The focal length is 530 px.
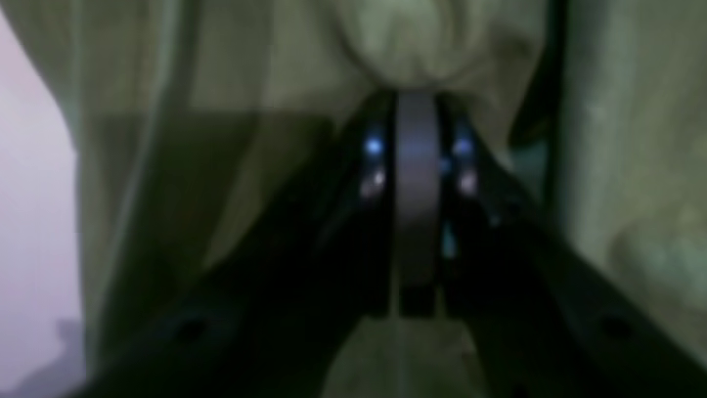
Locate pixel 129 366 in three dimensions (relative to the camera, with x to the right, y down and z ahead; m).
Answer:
(-0.024, 0.018, 0.062)

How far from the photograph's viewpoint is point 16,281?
12.1 centimetres

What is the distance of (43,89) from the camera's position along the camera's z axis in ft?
0.343

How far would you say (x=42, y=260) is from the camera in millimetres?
118

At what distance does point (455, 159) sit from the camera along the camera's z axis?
0.303ft

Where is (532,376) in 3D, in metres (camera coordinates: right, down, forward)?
(0.025, 0.024, 0.074)

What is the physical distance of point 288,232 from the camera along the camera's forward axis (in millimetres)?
80

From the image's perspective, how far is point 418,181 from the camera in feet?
0.306

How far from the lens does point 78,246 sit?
0.116m

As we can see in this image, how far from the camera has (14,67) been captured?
0.104m

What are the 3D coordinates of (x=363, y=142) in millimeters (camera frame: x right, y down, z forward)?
(2, -10, 96)

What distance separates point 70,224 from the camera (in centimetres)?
11.4
